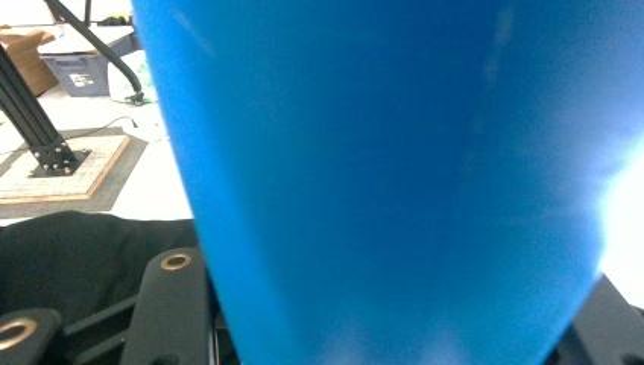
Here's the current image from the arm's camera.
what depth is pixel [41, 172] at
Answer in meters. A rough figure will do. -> About 2.08 m.
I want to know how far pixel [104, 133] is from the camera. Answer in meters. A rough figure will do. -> It's roughly 2.45 m from the lens.
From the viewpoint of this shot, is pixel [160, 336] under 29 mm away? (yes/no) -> No
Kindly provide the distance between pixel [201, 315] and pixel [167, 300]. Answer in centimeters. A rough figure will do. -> About 1 cm apart.
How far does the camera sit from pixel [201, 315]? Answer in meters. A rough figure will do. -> Around 0.07 m.
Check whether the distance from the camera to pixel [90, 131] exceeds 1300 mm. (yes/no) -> Yes
